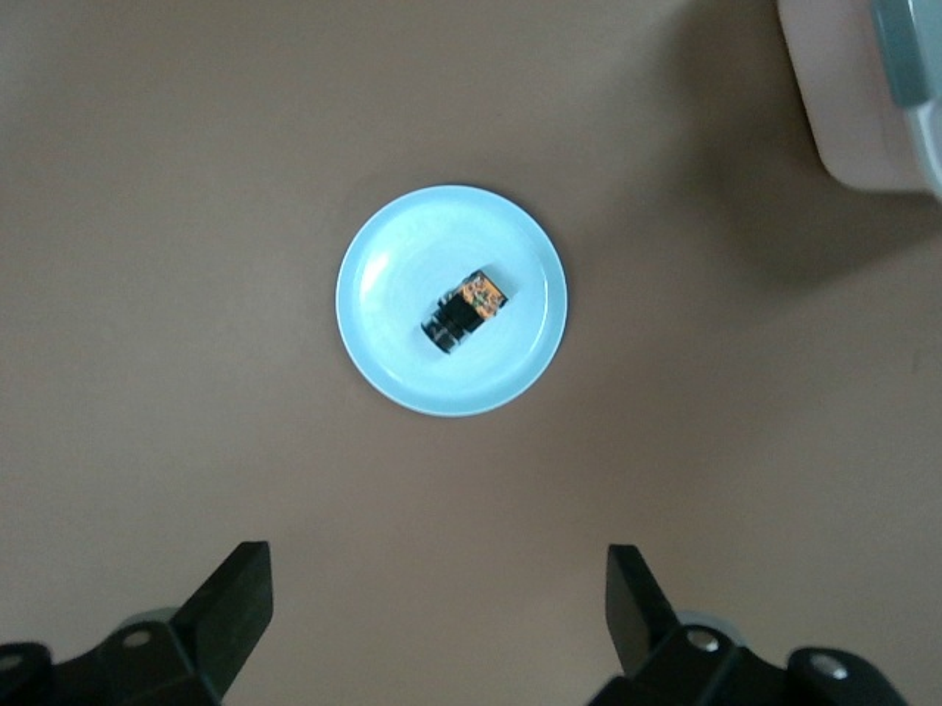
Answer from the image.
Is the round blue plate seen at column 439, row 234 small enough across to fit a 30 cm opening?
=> Yes
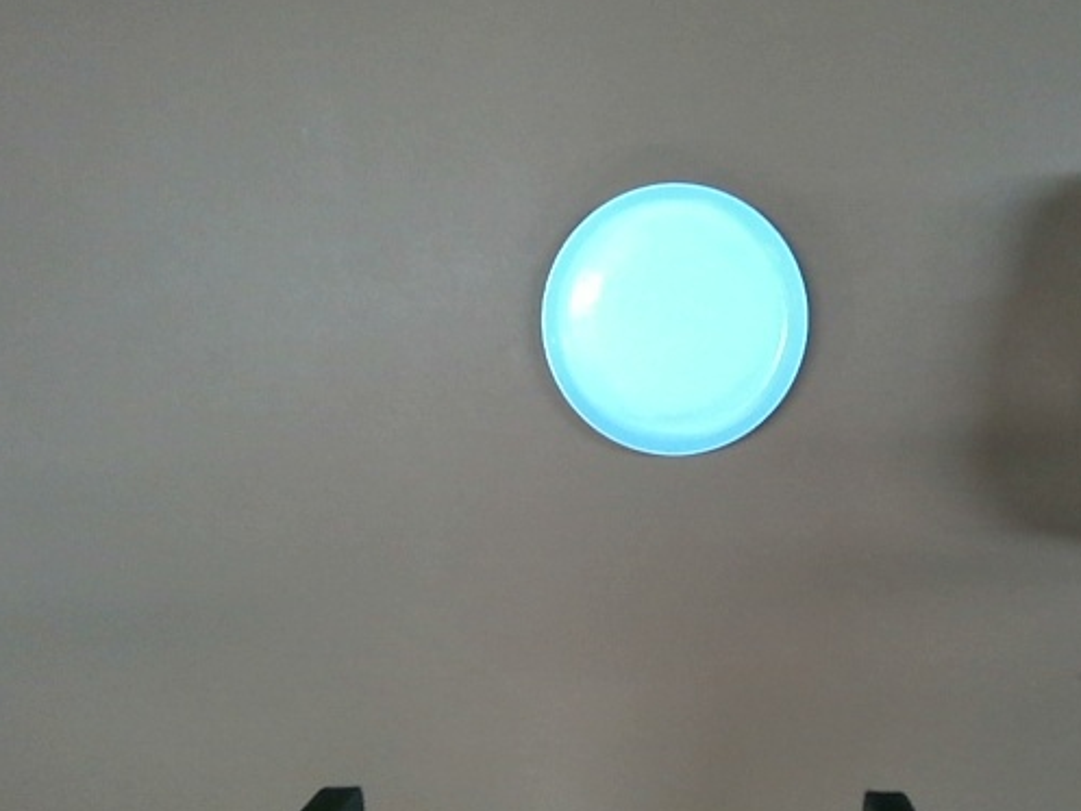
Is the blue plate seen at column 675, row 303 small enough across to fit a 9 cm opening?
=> No
